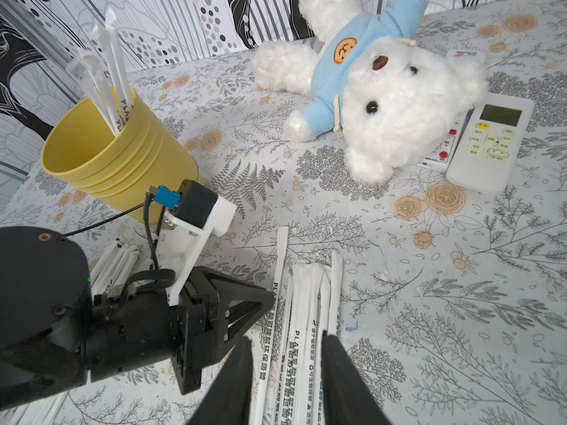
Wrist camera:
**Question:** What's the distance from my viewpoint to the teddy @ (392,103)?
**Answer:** about 0.233 m

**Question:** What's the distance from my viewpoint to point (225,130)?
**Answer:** about 0.430 m

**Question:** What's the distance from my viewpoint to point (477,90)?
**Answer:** about 0.231 m

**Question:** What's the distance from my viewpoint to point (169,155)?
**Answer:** about 0.278 m

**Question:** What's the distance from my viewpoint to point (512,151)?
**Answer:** about 0.254 m

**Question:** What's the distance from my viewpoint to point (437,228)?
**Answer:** about 0.259 m

